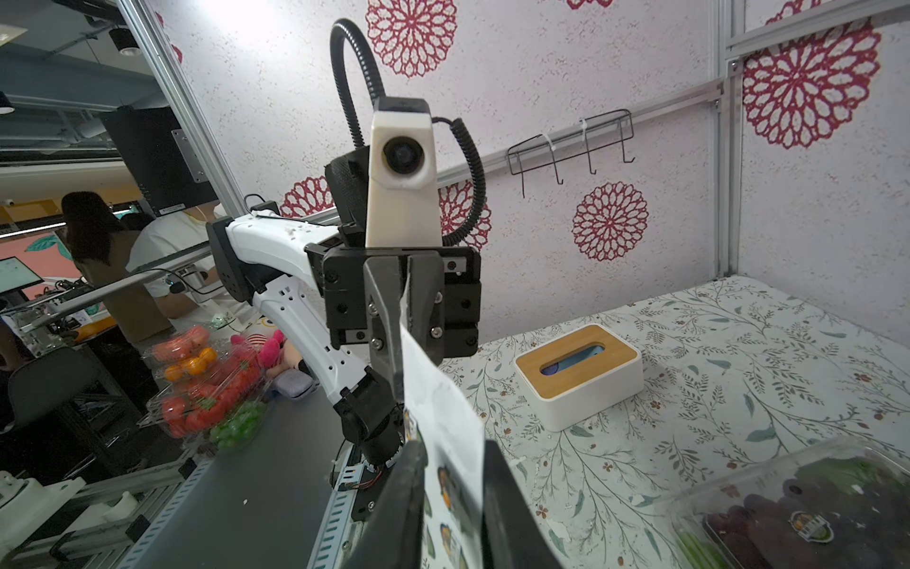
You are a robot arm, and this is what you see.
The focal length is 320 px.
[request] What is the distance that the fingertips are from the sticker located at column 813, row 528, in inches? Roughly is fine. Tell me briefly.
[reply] Estimated at 13 inches.
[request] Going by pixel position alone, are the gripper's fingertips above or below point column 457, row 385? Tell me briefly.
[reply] The gripper's fingertips appear below point column 457, row 385 in the image.
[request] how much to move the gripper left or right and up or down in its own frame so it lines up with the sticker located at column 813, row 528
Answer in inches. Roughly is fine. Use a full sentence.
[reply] It's 11 inches to the right and 7 inches down in the gripper's frame.
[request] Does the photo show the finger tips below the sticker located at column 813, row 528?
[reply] No.
